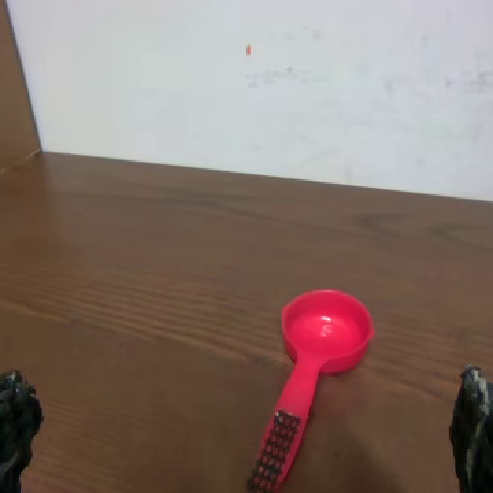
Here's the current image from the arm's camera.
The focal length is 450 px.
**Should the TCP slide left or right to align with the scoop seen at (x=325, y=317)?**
right

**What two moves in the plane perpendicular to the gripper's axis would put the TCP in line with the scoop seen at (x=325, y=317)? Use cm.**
5.9 centimeters right and 12.5 centimeters down

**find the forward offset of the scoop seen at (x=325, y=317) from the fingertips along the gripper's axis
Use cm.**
21.1 centimeters

